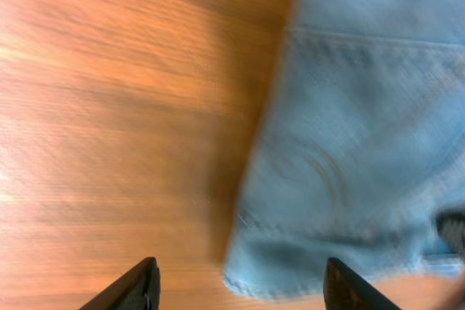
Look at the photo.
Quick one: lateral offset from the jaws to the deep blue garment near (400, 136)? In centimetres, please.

Right 11.5 cm

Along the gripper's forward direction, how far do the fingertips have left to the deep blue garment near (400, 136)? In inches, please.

Approx. 5.4 in

